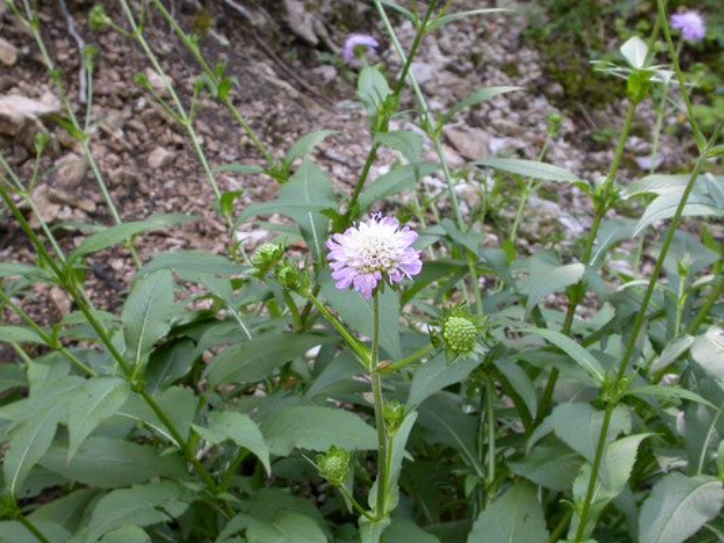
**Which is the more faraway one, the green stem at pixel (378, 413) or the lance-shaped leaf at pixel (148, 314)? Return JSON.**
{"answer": "lance-shaped leaf"}

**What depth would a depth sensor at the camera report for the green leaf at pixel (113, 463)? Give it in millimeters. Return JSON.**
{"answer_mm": 451}

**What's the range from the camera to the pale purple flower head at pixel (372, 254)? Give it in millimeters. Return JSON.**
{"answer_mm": 367}

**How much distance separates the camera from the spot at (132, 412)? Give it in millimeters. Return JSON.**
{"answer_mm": 445}

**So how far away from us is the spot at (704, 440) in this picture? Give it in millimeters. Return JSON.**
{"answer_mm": 434}

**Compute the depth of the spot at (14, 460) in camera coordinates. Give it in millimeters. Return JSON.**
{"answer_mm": 433}

